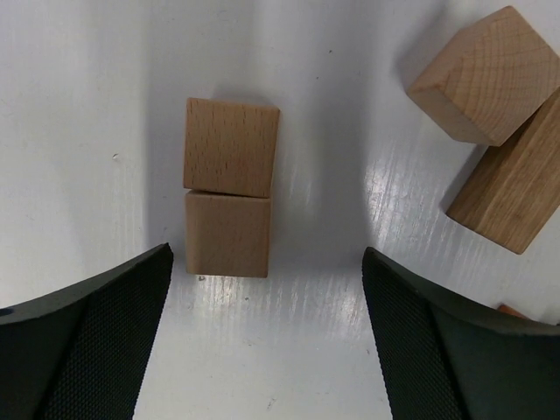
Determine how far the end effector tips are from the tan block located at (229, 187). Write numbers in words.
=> five centimetres
